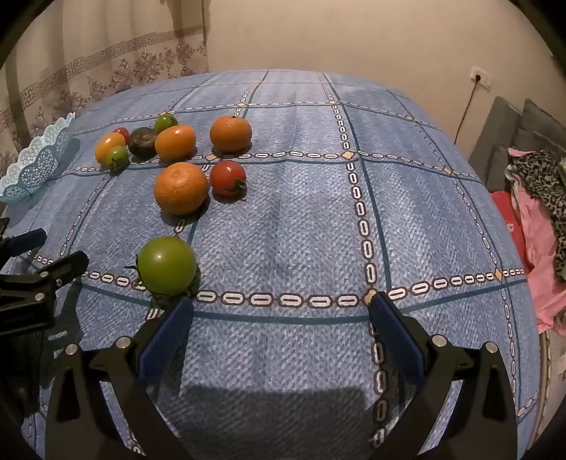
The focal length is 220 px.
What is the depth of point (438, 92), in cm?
76.5
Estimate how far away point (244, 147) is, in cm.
19.0
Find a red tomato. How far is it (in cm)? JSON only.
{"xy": [226, 174], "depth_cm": 14.4}
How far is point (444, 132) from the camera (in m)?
0.252
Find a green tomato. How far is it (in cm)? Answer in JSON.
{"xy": [166, 259], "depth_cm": 9.4}
